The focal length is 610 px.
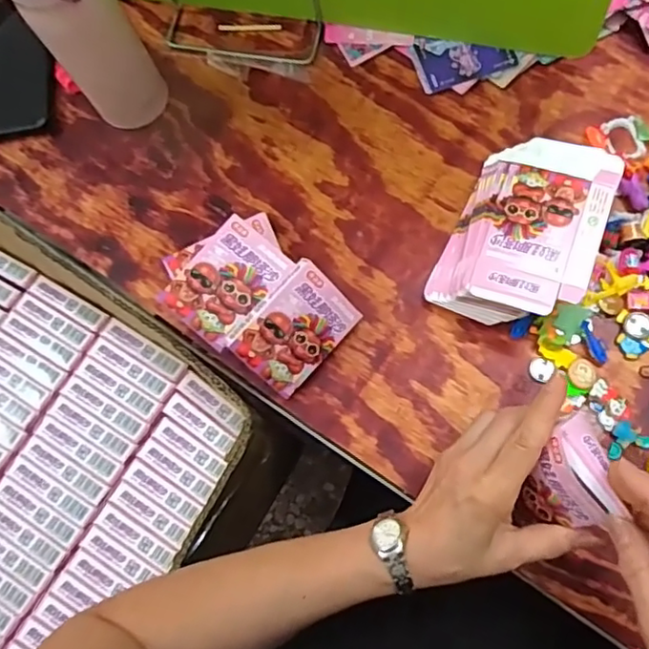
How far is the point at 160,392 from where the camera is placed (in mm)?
575

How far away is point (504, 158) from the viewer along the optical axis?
1.611ft

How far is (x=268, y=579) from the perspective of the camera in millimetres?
390

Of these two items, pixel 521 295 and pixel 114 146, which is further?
pixel 114 146

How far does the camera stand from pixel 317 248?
1.772 feet

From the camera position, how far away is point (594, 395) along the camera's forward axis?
1.503 ft

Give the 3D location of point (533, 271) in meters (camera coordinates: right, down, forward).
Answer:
(0.160, -0.041, 0.448)

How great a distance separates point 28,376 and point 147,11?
376 millimetres

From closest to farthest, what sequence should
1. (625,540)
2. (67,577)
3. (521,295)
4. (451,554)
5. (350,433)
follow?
(625,540), (451,554), (521,295), (350,433), (67,577)

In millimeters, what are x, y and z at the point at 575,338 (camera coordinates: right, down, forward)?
(209, 11, 482)

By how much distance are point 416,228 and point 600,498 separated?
11.15 inches

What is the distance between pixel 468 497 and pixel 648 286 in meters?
0.256

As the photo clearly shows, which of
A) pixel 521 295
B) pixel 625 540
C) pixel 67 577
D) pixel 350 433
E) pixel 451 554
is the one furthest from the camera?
pixel 67 577

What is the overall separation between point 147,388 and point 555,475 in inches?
14.92

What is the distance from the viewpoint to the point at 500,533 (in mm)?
361

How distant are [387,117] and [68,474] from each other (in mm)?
437

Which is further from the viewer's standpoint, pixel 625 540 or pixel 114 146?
pixel 114 146

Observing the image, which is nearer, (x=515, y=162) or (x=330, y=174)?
(x=515, y=162)

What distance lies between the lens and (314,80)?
587mm

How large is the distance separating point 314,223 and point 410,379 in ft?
0.545

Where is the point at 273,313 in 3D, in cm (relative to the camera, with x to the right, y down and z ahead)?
(-3.7, -0.8, 47.4)

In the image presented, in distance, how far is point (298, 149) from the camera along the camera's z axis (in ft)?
1.875

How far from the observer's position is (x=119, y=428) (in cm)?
57.3
